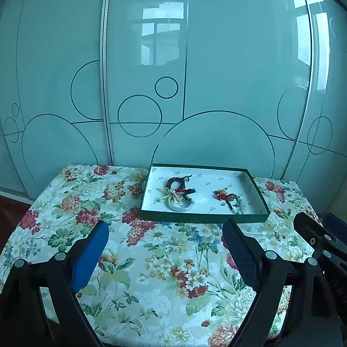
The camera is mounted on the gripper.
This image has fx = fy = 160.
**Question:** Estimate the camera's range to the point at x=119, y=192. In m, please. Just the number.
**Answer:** 0.453

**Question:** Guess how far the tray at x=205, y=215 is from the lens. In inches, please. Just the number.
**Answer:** 14.2

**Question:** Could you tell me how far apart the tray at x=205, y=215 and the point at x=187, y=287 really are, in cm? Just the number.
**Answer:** 16.6

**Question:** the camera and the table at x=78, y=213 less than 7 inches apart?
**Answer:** Nope

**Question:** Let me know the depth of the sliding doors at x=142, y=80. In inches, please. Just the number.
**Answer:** 17.4

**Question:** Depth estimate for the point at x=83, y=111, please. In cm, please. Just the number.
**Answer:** 49.7

